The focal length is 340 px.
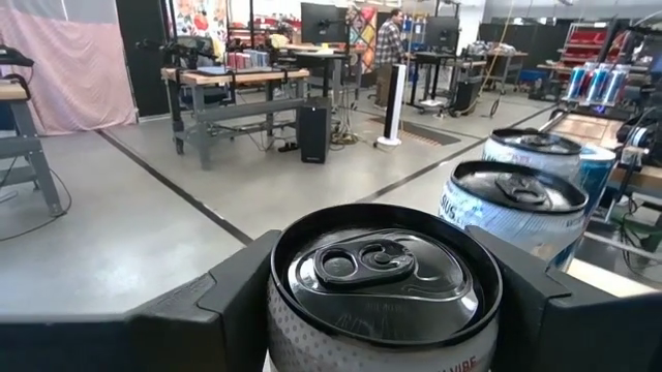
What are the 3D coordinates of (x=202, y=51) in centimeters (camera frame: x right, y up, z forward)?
(-126.6, 132.5, 321.3)

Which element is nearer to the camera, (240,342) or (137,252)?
(240,342)

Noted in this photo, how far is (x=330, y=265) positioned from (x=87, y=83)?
16.586 ft

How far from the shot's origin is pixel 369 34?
5.200m

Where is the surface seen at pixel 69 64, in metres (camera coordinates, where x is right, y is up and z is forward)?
(-3.032, 1.425, 3.808)

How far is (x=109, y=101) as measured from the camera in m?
4.197

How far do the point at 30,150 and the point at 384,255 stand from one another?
2901 mm

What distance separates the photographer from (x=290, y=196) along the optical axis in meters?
2.794

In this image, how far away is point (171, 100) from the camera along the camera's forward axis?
3.396 meters

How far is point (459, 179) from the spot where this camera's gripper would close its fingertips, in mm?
66

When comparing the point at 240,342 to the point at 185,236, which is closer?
the point at 240,342

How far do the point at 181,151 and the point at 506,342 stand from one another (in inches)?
154.44

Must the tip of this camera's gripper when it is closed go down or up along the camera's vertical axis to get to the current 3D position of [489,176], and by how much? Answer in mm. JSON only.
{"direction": "up", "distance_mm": 25}

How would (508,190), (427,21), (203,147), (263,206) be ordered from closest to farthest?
(508,190)
(263,206)
(203,147)
(427,21)

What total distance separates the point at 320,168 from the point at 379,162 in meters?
0.681

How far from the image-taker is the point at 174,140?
3629 mm

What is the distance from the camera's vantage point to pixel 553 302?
6.2 cm

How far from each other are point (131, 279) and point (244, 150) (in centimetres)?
217.0

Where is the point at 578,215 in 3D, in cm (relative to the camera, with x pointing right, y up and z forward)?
(9.6, -1.1, 12.9)

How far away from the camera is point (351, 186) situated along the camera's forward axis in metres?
3.061

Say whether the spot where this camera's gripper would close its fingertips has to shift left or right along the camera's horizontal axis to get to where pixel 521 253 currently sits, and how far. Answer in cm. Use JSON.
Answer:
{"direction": "right", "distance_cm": 3.7}

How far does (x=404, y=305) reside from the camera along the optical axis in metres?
0.074

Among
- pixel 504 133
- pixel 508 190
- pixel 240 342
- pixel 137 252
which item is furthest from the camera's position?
pixel 137 252

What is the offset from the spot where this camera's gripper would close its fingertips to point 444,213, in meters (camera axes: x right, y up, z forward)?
(0.040, 0.008, 0.041)

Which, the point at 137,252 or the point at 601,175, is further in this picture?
the point at 137,252

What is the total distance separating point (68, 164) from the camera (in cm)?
317.2

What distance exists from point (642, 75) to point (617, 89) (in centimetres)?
76.7
